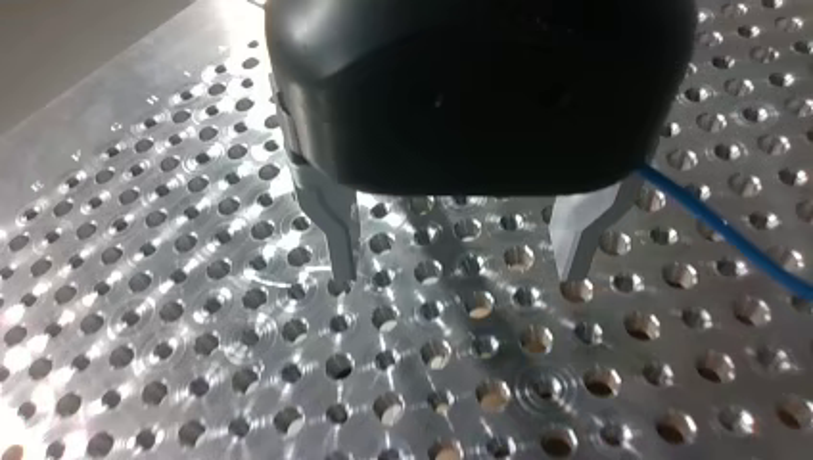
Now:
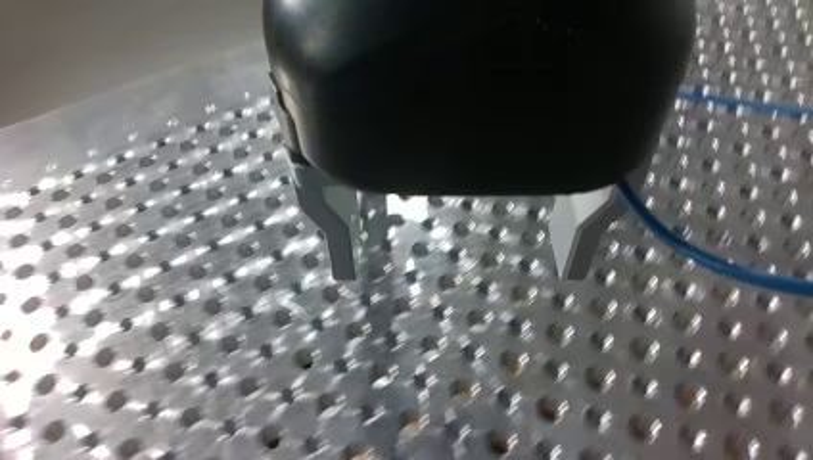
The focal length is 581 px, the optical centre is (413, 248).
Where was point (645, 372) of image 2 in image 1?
[756, 210]
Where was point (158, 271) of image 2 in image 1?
[171, 284]
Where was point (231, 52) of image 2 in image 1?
[150, 33]
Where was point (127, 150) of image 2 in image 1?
[77, 170]
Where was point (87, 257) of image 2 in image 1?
[81, 297]
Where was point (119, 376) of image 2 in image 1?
[178, 411]
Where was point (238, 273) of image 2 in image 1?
[265, 256]
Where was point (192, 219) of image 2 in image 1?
[186, 218]
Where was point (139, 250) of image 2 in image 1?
[139, 269]
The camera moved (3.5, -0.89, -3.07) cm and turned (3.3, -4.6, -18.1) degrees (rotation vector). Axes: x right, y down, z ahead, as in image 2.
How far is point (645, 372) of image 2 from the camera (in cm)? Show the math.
Match in image 1: (756, 210)
Lens distortion: small
Corrected for the turn = (756, 210) rotated by (-3.3, 4.6, 18.1) degrees = (812, 364)
Shift in x = 812 - 645 = 167 px
Pixels from centre = 812 - 413 = 399 px
Depth = (focal length · move right - pixels from centre · move ahead) / shift = (581 · 3.5 - 399 · (-3.07)) / 167 = (2033.5 - (-1224.93)) / 167 = 3258.43 / 167 = 19.5 cm
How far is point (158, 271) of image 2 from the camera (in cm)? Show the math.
Match in image 1: (171, 284)
Lens distortion: small
Corrected for the turn = (171, 284) rotated by (-3.3, 4.6, 18.1) degrees = (219, 248)
Shift in x = 219 - 158 = 61 px
Pixels from centre = 219 - 413 = -194 px
Depth = (focal length · move right - pixels from centre · move ahead) / shift = (581 · 3.5 - (-194) · (-3.07)) / 61 = (2033.5 - 595.58) / 61 = 1437.92 / 61 = 23.6 cm
